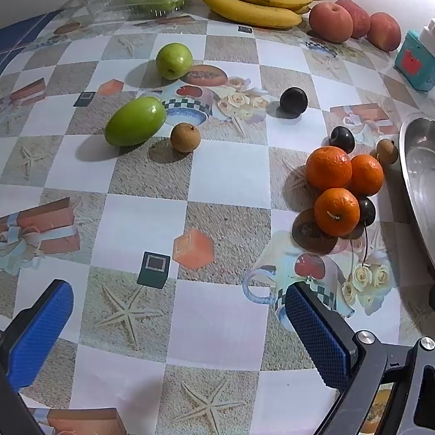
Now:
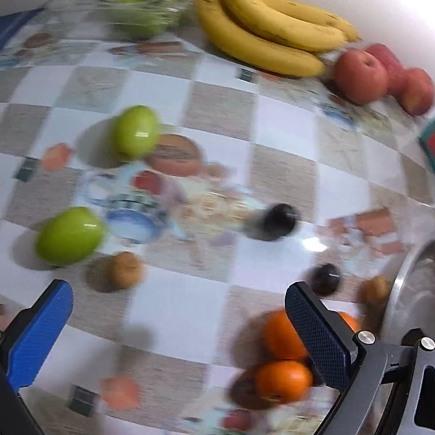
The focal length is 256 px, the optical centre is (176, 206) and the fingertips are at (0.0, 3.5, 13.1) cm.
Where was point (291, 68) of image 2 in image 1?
[276, 21]
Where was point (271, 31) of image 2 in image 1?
out of view
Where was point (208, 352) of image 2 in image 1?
[266, 198]
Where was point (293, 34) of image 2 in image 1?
out of view
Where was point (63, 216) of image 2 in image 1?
[133, 103]
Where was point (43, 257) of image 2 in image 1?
[114, 137]
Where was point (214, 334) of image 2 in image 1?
[267, 182]
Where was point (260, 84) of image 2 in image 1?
[255, 33]
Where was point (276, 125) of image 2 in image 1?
[274, 54]
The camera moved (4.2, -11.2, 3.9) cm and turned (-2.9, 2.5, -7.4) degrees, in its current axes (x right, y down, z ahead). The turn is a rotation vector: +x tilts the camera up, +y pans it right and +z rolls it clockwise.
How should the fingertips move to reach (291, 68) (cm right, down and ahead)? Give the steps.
Match in image 1: (276, 21)
Lens distortion: too large to triangulate
Depth ≈ 23.7 cm
Right of the camera ≈ 12.9 cm
Down from the camera ≈ -15.5 cm
Offset = (right, down, depth) − fingertips = (12.9, -15.5, 23.7) − (0.0, 3.5, 13.1) = (12.9, -19.0, 10.6) cm
Between the fingers? no
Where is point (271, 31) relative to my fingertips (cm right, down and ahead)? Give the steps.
Match in image 1: out of view, so can't triangulate
Depth ≈ 21.6 cm
Right of the camera ≈ 10.2 cm
Down from the camera ≈ -19.0 cm
Offset = (right, down, depth) − fingertips = (10.2, -19.0, 21.6) − (0.0, 3.5, 13.1) = (10.2, -22.5, 8.5) cm
Between the fingers? no
